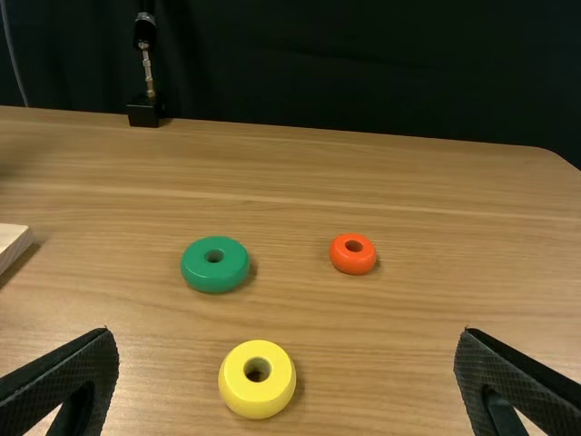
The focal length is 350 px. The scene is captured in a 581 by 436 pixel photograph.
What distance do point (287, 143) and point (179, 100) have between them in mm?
288

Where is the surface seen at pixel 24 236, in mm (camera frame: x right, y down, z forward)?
(-236, 15, 316)

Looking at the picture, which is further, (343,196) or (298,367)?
(343,196)

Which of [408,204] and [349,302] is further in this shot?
[408,204]

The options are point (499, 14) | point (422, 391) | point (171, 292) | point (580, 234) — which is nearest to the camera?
point (422, 391)

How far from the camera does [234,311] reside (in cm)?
28.4

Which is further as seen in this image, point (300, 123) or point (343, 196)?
point (300, 123)

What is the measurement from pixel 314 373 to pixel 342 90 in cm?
56.5

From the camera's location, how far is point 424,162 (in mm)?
532

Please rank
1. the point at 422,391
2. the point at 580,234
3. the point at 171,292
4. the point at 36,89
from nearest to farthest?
the point at 422,391, the point at 171,292, the point at 580,234, the point at 36,89

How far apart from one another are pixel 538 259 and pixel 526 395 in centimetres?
37.1

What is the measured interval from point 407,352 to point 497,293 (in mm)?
122

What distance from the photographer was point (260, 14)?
0.61 metres

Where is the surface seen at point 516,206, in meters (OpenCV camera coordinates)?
(0.299, -0.017, 0.449)

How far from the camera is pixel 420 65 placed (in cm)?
64.3

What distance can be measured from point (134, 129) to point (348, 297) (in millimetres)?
435

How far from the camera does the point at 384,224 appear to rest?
15.56 inches

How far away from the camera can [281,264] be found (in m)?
0.33

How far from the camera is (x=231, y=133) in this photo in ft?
1.85

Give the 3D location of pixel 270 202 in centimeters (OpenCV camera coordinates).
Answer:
(-1.6, -2.0, 41.5)

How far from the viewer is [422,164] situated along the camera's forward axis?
1.724ft

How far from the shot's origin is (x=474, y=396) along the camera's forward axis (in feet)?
0.28

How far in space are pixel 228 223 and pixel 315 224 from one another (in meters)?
0.09
